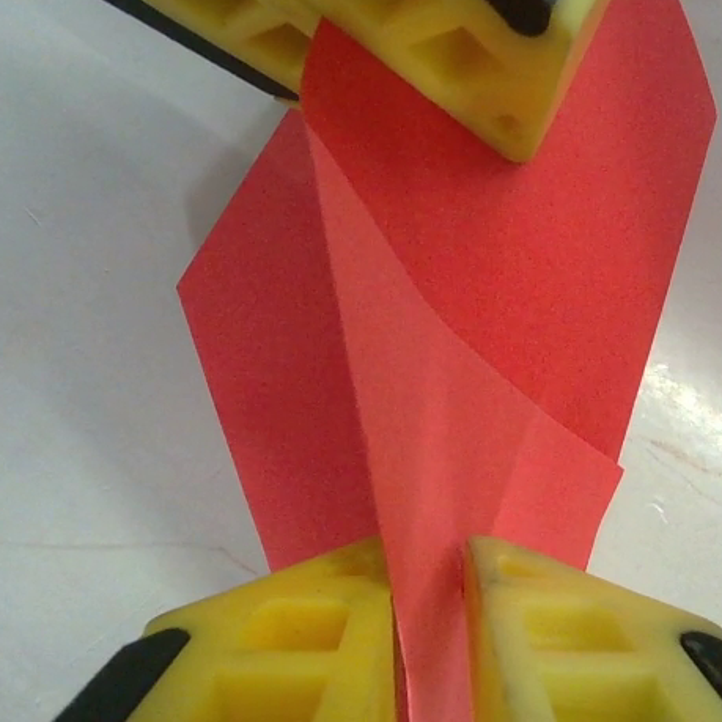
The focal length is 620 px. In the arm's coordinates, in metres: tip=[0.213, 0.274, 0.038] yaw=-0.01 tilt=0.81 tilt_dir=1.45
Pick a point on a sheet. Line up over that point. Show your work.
Sheet: at (557, 249)
Going straight down, the gripper lands at: (436, 565)
Error right in the image ~ 0.026 m
Error up in the image ~ 0.062 m
Image right, in the arm's axes = (cos(yaw), sin(yaw)) = (cos(-0.01), sin(-0.01)) = (1.000, -0.010)
Image up, in the arm's axes = (-sin(yaw), cos(yaw)) = (0.010, 1.000)
Move = error right * image right + error up * image up = 0.026 * (1.000, -0.010) + 0.062 * (0.010, 1.000) = (0.027, 0.062) m
New position = tip + move = (0.213, 0.274) + (0.027, 0.062) = (0.240, 0.336) m
Length of the move = sqrt(0.027**2 + 0.062**2) = 0.068 m
Lined up before moving (within 0.02 m)? 0.068 >= 0.02, so no
